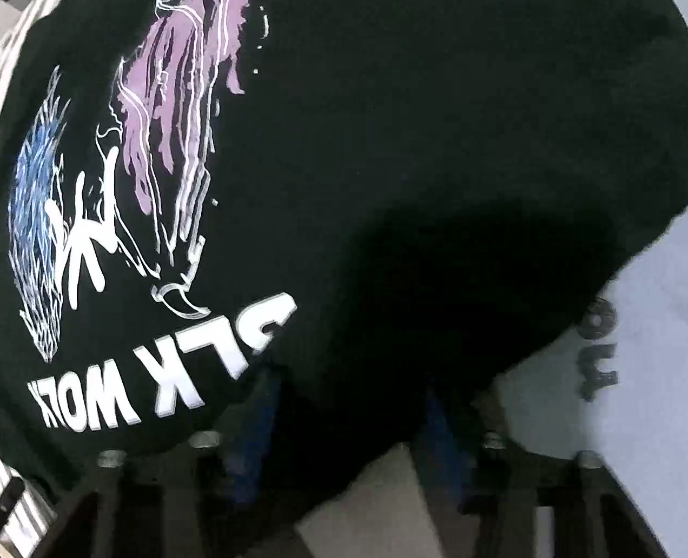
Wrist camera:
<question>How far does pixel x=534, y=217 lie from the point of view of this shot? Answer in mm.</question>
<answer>99 millimetres or so.</answer>
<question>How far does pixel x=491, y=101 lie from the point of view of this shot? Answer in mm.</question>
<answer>100 millimetres or so.</answer>
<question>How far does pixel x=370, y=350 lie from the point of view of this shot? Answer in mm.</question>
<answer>110 millimetres or so.</answer>
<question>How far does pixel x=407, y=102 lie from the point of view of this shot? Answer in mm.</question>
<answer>107 millimetres or so.</answer>
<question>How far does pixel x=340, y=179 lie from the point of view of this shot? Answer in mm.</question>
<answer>113 millimetres or so.</answer>
